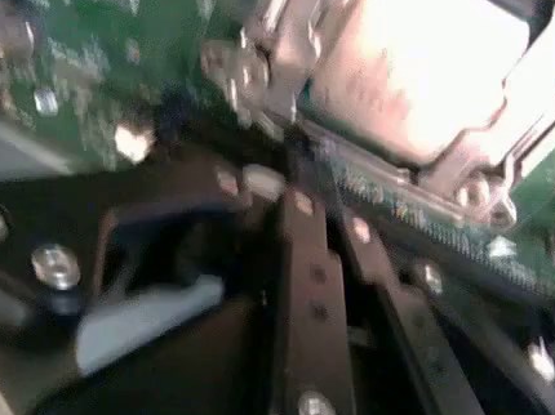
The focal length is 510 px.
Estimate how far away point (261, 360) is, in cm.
7.4
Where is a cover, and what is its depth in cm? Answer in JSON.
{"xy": [283, 1], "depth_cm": 12.7}
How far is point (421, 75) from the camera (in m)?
0.12
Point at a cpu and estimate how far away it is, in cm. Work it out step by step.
Location: (418, 53)
Edge pixels: (342, 23), (498, 109)
Size in pixels = sqrt((498 - 342)^2 + (109 - 23)^2) = 178 px
Actual size: about 4.4 cm
Distance = focal length * actual size / size in pixels = 510 * 4.4 / 178 = 12.6 cm
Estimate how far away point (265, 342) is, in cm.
7.7
